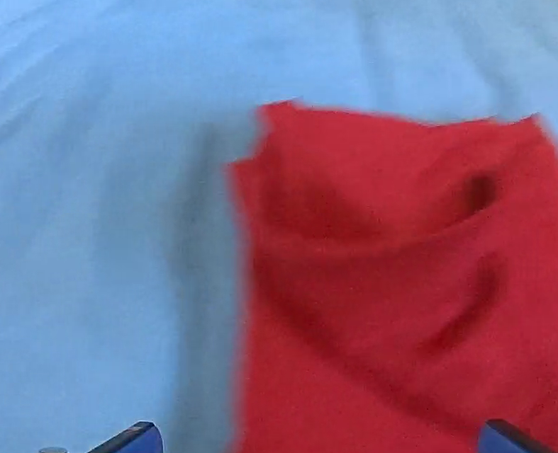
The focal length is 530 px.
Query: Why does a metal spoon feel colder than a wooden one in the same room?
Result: Metal conducts heat away from your hand faster than wood does.
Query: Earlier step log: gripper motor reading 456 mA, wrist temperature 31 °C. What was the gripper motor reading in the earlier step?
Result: 456 mA
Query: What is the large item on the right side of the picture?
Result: A piece of red cloth
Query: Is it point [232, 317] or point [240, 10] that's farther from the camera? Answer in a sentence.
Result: That's point [240, 10].
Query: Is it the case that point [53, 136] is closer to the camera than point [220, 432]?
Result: no
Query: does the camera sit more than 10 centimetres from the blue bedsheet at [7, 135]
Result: yes
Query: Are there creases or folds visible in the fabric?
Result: Yes, the fabric has visible creases and folds.
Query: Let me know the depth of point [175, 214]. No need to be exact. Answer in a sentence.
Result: Point [175, 214] sits about 29 centimetres away.
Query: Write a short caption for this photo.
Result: Red cloth lying on a blue sheet
